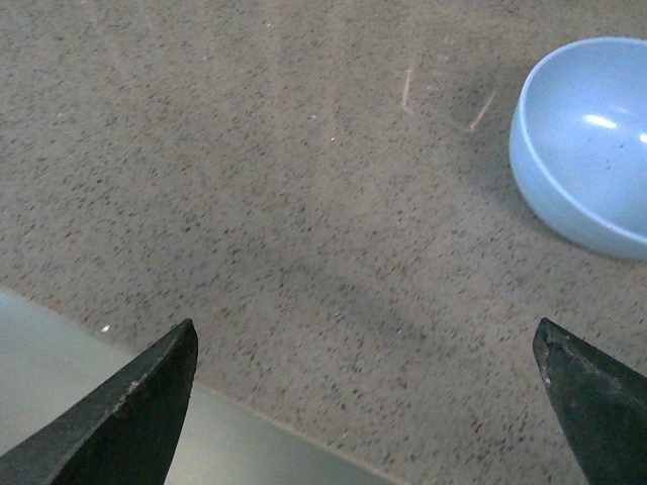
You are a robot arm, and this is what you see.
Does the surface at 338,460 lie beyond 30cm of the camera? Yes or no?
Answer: No.
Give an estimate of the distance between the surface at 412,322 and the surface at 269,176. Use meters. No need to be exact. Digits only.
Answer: 0.12
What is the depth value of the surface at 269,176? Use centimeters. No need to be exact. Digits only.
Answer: 26
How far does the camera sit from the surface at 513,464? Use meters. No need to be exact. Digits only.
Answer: 0.19
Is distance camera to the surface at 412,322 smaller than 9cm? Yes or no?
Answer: No.
